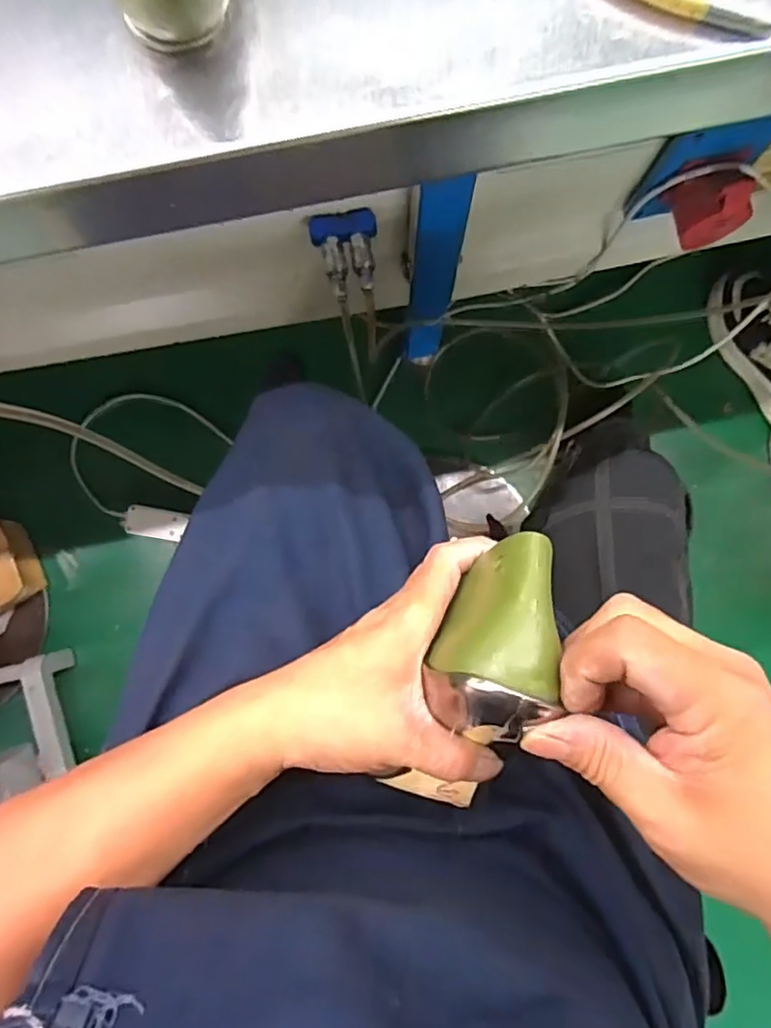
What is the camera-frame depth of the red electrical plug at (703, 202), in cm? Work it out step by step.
Edge pixels: (672, 215), (756, 182)
Actual span across the line of sight ≈ 9.4 cm
Span in pixels = √((756 - 672)² + (215 - 182)²) = 90 px
Focal length ≈ 610 px
Depth = focal length · actual span / span in pixels = 610 · 9.4 / 90 = 63.7 cm
